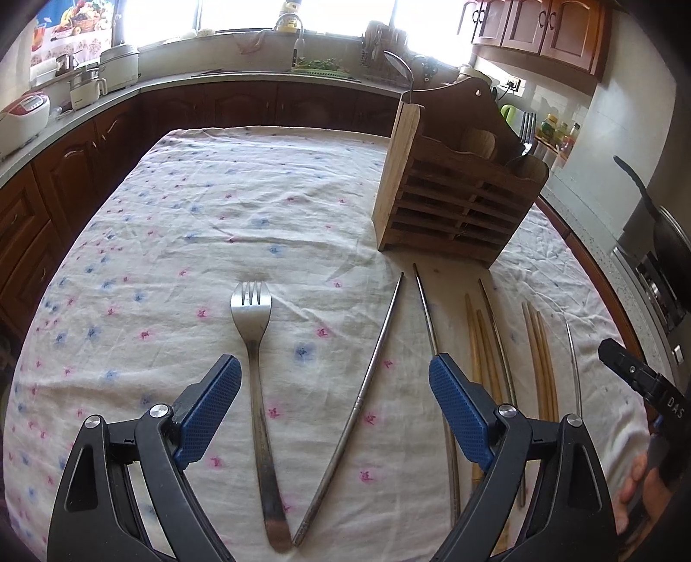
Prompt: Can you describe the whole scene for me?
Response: A table covered with a white cloth dotted with small pink and blue flowers stands in a kitchen, with a fork, metal and wooden chopsticks and a wooden utensil holder on it. Dark-framed gripper jaws with blue pads reach in from the bottom of the view. Behind the table are brown wooden cabinets, a curved counter with a sink tap, and bright windows.

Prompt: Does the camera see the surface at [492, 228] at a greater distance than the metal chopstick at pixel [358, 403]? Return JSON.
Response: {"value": true}

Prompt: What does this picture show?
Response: It shows a gripper held over a cloth-covered kitchen table laid out with a fork, several chopsticks and a wooden utensil holder.

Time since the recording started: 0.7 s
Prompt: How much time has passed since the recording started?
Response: 0.7 s

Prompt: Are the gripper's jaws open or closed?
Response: Open

